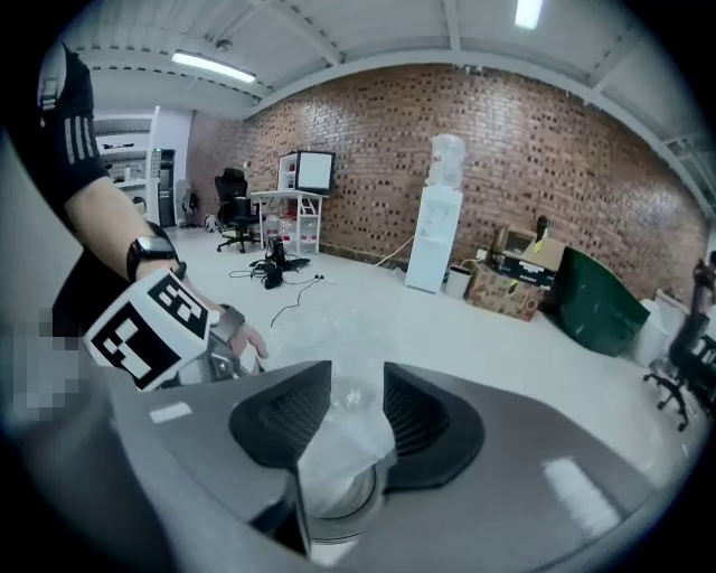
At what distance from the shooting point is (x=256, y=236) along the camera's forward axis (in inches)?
96.69

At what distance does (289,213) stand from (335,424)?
7.279 ft

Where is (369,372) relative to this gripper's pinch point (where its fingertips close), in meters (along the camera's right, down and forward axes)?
(0.054, 0.311, 0.511)

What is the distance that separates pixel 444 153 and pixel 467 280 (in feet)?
3.38

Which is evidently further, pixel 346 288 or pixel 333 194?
pixel 333 194

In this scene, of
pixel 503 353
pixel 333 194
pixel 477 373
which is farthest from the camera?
pixel 333 194

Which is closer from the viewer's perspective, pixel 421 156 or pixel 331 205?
pixel 421 156

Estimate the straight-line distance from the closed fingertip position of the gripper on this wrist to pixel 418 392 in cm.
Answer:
5.1

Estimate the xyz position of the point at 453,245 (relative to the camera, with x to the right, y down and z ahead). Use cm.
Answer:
(96.6, -35.1, 154.8)

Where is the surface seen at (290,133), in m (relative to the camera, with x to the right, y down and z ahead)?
(-0.997, -2.166, 1.916)

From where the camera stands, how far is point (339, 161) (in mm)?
1769

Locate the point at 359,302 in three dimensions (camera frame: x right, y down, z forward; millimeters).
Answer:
(12, 151, 1127)

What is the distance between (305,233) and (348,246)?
558mm

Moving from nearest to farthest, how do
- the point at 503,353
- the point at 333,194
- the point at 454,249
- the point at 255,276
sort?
1. the point at 503,353
2. the point at 255,276
3. the point at 454,249
4. the point at 333,194

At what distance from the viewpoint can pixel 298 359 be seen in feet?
2.07

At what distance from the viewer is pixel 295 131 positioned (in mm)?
1867

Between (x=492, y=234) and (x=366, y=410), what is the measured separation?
176.0cm

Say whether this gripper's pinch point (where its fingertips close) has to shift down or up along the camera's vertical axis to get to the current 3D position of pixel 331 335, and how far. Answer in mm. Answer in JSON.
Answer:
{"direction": "down", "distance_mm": 216}

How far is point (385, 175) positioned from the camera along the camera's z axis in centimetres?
160.7

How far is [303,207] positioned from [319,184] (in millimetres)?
317

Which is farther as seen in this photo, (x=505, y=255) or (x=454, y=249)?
(x=454, y=249)

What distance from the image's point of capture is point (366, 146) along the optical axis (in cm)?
157.1

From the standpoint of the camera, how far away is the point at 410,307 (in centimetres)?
113.8

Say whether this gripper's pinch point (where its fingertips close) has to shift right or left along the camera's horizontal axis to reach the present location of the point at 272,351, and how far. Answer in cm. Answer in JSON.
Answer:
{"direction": "left", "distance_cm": 35.9}

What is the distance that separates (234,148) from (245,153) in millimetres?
609

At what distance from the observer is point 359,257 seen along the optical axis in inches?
80.78

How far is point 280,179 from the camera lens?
1.87 m
